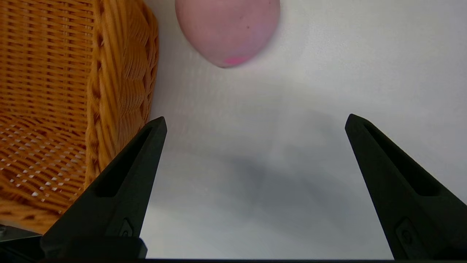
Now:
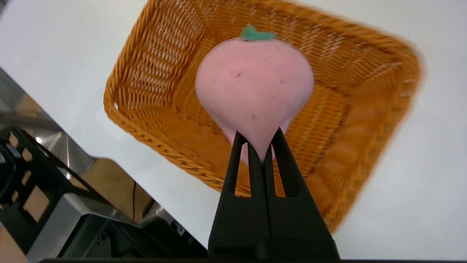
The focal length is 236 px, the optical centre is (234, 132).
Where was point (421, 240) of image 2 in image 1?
[286, 151]
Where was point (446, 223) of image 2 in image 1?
[305, 121]
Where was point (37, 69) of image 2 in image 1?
out of view
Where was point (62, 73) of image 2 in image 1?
out of view
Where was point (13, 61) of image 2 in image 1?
out of view
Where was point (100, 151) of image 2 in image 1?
out of view
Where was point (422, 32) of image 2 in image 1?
out of view
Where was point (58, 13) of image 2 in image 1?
out of view
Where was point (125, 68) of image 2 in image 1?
out of view
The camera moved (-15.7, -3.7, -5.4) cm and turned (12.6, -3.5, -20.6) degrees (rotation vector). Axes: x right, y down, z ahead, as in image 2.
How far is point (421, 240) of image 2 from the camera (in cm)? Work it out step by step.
Match in image 1: (286, 151)
Lens distortion: small
With the camera's turn undone = (286, 151) rotated by (-12.6, 3.5, 20.6) degrees = (284, 226)
Shift in x = 284 − 421 = -137 px
Pixels from centre = 284 − 234 = 50 px
Depth = (focal length × move right − pixels from centre × move ahead) ÷ shift = (236 × (-15.7) − 50 × (-5.4)) ÷ (-137) = (-3705.2 − (-270)) ÷ (-137) = -3435.2 ÷ (-137) = 25.1 cm
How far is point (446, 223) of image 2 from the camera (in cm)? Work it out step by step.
Match in image 1: (305, 121)
Lens distortion: small
With the camera's turn undone = (305, 121) rotated by (-12.6, 3.5, 20.6) degrees = (313, 202)
Shift in x = 313 − 446 = -133 px
Pixels from centre = 313 − 234 = 79 px
Depth = (focal length × move right − pixels from centre × move ahead) ÷ shift = (236 × (-15.7) − 79 × (-5.4)) ÷ (-133) = (-3705.2 − (-426.6)) ÷ (-133) = -3278.6 ÷ (-133) = 24.7 cm
